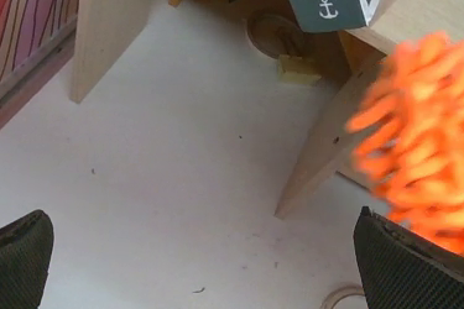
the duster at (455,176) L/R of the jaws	Right.
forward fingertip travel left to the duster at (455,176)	1.8 in.
